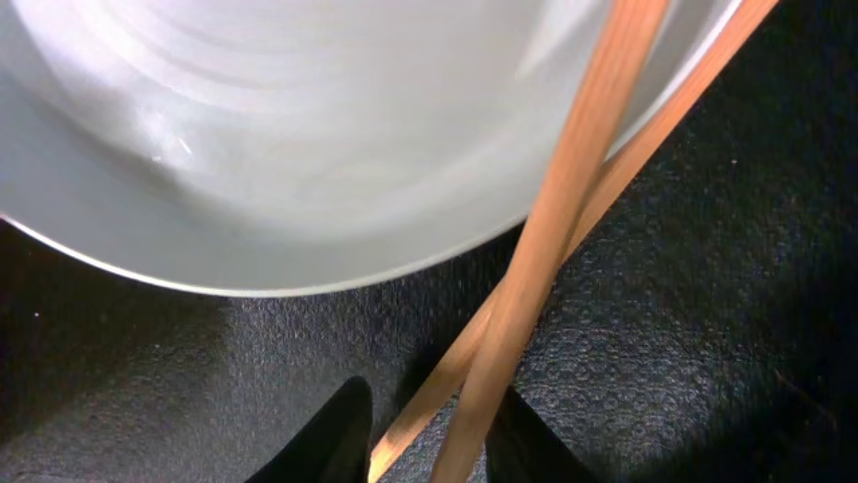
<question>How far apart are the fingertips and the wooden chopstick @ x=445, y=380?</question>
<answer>6 millimetres</answer>
